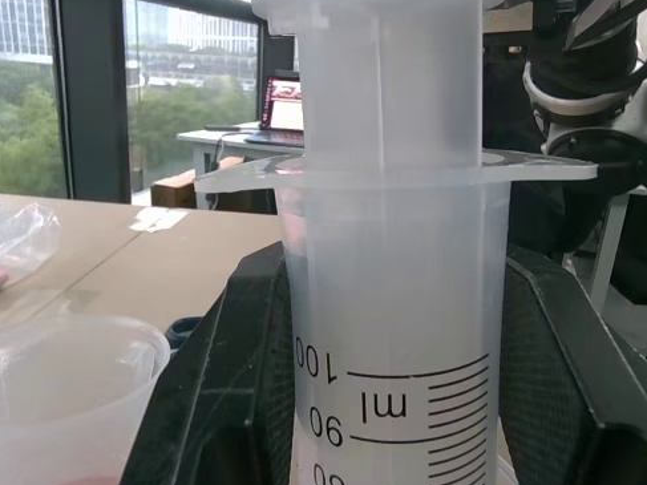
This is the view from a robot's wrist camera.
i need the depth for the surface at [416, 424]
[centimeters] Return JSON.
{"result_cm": 7.7}
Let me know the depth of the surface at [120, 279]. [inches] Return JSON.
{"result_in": 18.3}
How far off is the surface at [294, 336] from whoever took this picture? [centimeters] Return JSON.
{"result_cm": 8.4}
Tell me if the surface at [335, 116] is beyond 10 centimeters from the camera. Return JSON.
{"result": false}
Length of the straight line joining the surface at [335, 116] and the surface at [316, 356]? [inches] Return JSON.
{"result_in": 1.4}
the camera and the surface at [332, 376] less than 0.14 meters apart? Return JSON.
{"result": true}
